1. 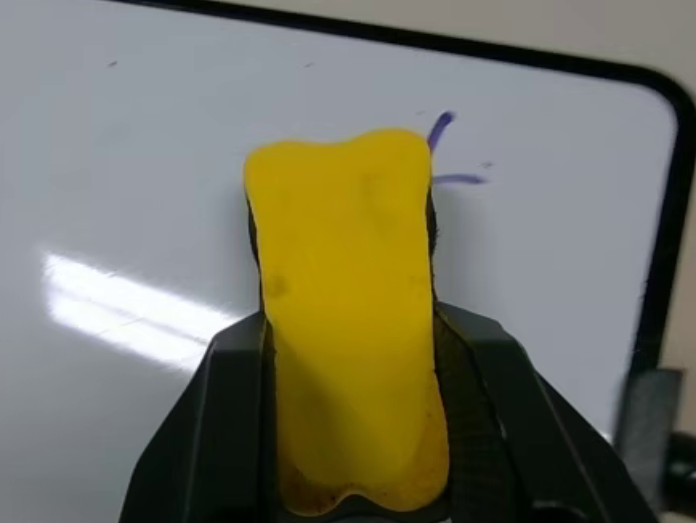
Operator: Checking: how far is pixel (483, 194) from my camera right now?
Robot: 0.139 meters
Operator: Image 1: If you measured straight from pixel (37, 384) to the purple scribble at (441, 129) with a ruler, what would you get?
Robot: 0.107 meters
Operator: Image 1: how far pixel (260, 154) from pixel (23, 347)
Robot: 0.074 meters
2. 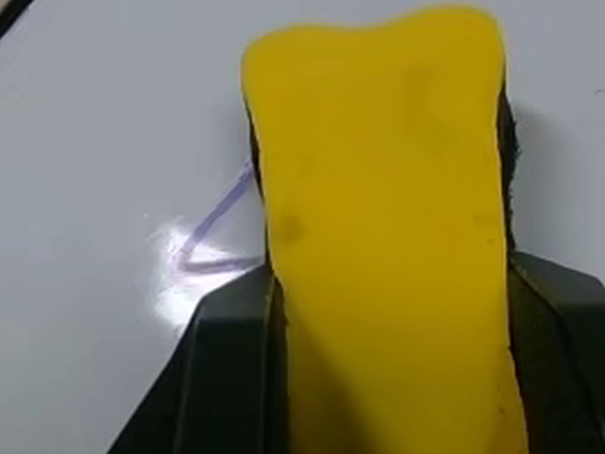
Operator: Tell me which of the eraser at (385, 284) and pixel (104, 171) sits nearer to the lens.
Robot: the eraser at (385, 284)
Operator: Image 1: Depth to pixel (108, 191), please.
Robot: 0.149 meters
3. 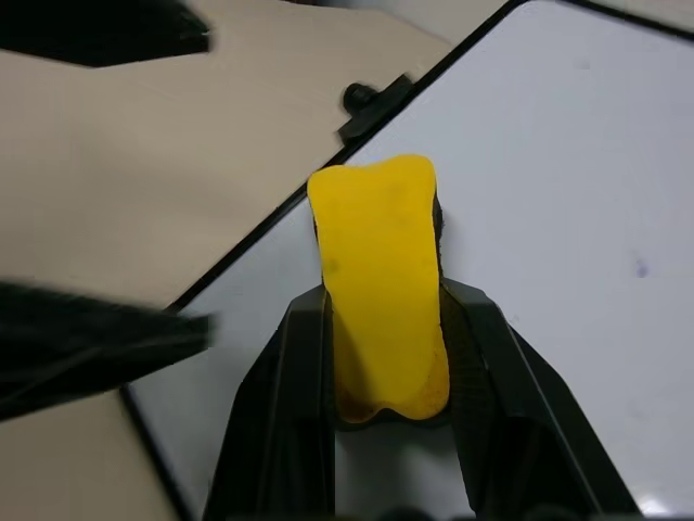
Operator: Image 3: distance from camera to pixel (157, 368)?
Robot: 0.070 meters
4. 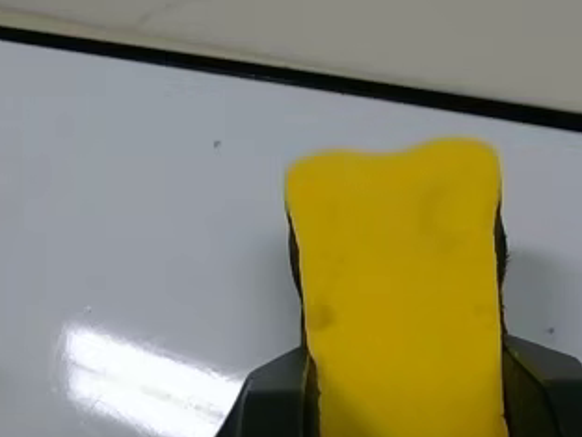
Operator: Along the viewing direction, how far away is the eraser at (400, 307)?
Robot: 0.098 meters
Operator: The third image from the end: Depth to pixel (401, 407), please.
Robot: 0.094 meters
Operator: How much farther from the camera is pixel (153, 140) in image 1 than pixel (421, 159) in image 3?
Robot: 0.041 meters
